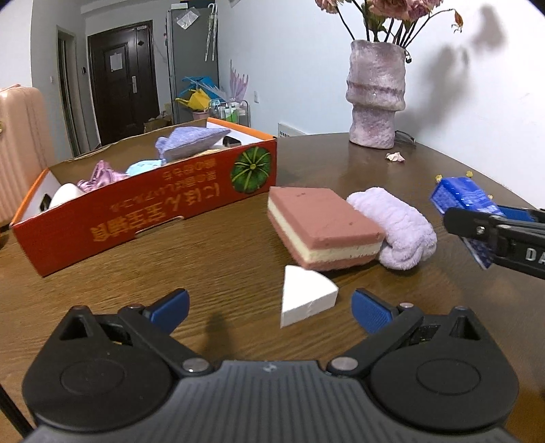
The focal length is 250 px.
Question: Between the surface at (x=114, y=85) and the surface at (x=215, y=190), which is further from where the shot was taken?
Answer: The surface at (x=114, y=85).

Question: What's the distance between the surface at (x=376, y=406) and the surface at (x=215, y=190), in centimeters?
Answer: 27.1cm.

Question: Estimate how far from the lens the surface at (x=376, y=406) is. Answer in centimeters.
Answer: 4.3cm.

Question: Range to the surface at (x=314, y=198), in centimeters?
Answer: 23.4cm.

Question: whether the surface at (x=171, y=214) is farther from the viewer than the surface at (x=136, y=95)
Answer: No.

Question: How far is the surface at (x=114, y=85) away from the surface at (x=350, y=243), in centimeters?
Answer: 473.2cm.

